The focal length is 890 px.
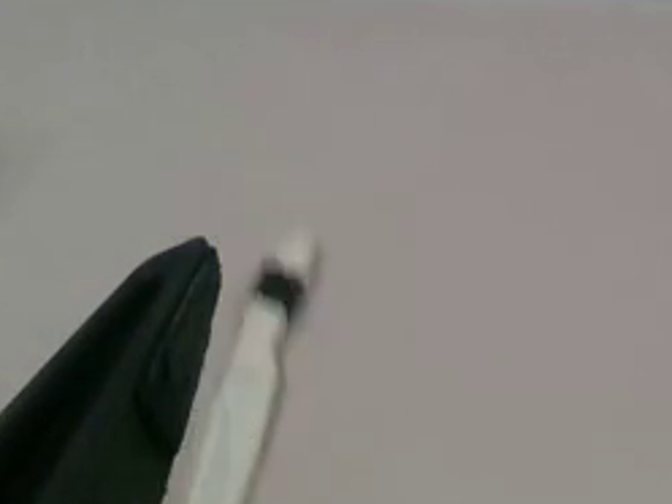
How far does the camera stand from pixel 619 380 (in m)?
0.36

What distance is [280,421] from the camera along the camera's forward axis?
374 mm

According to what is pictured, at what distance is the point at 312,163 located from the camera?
1.617 feet

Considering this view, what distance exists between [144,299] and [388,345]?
0.967ft

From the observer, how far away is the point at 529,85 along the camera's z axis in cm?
52.4

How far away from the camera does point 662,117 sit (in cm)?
49.1

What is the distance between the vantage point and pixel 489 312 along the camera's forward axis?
0.40 metres

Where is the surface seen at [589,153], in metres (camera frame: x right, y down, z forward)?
(0.139, -0.055, 0.475)

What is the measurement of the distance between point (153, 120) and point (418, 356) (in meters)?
0.23

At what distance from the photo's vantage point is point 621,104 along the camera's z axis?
1.649ft

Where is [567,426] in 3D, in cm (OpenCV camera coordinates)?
(9.5, 7.2, 35.2)

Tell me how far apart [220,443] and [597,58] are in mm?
335

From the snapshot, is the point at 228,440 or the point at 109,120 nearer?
the point at 228,440

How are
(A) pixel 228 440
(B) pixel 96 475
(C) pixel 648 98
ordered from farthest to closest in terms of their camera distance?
(C) pixel 648 98, (A) pixel 228 440, (B) pixel 96 475

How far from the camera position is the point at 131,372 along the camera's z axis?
0.10 metres

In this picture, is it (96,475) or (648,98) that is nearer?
(96,475)

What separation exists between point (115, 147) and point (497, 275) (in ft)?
0.75

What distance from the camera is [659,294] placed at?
0.40m

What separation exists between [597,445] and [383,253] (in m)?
0.15

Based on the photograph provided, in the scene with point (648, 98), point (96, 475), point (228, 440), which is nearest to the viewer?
point (96, 475)

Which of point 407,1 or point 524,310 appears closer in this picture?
point 524,310

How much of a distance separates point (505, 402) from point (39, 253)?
0.24m

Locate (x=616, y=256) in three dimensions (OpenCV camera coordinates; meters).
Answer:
(0.136, 0.002, 0.417)
